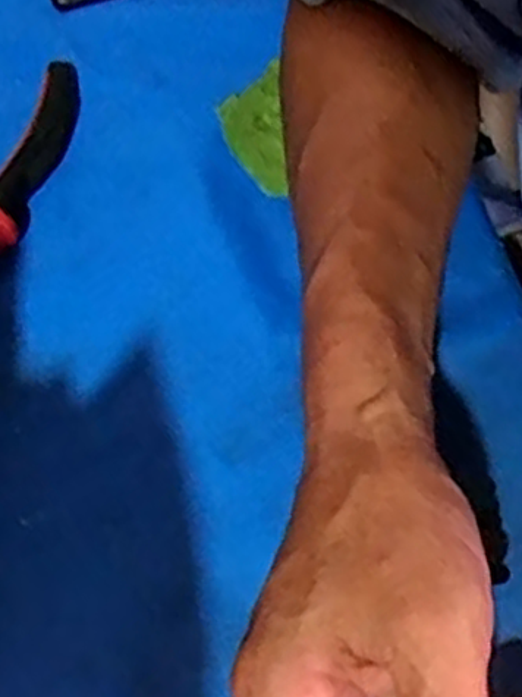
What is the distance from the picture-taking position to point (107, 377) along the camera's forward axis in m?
0.379

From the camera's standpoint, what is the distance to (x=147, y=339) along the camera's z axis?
15.17 inches

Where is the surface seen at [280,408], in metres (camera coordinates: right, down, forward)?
(0.008, 0.023, 0.365)

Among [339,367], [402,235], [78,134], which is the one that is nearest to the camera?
[339,367]

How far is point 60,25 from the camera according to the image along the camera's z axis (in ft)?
1.524

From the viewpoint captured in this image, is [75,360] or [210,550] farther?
[75,360]

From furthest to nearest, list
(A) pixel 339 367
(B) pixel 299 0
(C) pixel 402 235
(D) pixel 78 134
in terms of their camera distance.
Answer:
(D) pixel 78 134, (B) pixel 299 0, (C) pixel 402 235, (A) pixel 339 367

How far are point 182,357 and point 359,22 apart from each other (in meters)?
0.148

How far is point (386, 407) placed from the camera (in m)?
0.287

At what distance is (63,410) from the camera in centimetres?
37.4

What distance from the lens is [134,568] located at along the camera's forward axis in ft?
1.127

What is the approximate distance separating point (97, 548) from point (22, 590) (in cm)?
3.0

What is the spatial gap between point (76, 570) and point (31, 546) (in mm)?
20

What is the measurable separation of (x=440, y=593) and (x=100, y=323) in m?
0.194

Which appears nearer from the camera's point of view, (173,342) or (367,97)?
(367,97)

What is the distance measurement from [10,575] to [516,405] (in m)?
0.203

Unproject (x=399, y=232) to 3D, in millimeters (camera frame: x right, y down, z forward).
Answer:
(49, -41, 334)

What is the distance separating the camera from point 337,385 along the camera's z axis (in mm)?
296

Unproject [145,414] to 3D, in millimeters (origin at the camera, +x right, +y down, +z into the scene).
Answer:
(-46, 26, 371)

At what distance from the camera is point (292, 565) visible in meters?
0.272

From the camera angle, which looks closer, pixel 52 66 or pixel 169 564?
pixel 169 564

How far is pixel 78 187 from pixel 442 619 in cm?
26.0

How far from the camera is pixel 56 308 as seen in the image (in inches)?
15.29
